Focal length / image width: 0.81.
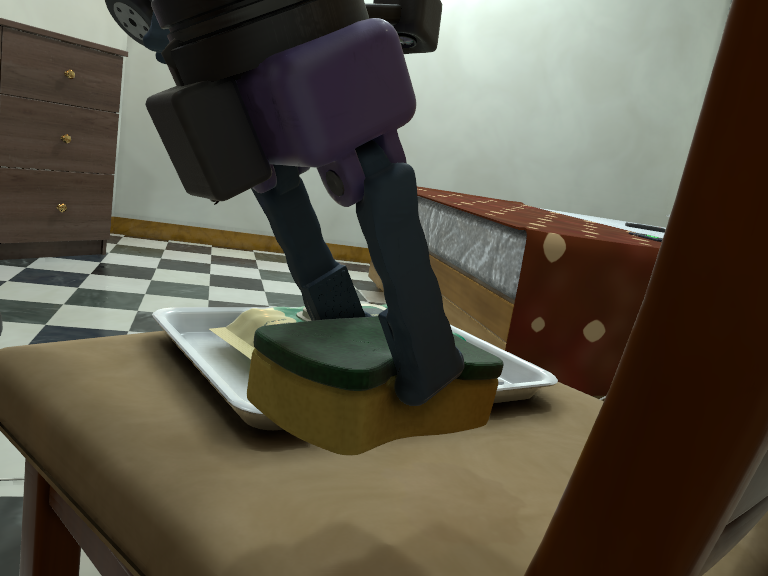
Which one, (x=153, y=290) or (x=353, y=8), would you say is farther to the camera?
(x=153, y=290)

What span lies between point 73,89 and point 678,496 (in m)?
2.743

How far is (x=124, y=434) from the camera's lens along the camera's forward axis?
14.10 inches

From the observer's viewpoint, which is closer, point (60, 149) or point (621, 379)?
point (621, 379)

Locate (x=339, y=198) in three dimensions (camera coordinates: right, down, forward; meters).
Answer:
(-0.015, -0.030, 0.209)

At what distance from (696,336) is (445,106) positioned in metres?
3.565

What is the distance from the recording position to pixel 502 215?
2003 mm

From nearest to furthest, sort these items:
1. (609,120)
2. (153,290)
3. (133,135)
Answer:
(153,290) < (133,135) < (609,120)

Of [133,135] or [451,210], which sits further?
[133,135]

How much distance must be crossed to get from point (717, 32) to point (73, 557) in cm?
443.1

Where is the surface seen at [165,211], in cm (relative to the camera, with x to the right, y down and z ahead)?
(-114.7, -40.1, 330.5)

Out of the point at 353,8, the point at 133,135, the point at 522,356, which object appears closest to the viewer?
the point at 353,8

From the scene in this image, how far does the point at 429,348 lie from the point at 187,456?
18.1 cm

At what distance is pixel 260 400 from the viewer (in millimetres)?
253

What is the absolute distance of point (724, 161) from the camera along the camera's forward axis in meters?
0.133

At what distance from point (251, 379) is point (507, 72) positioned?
363.5 cm

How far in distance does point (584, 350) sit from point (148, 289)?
5.098 ft

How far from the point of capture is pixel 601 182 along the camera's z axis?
389.5cm

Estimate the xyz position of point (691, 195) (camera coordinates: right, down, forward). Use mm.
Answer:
(67, -20, 137)

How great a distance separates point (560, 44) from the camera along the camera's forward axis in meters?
3.619

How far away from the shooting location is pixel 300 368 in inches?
9.20

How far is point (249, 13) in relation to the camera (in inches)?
7.24

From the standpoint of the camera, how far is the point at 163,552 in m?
0.291
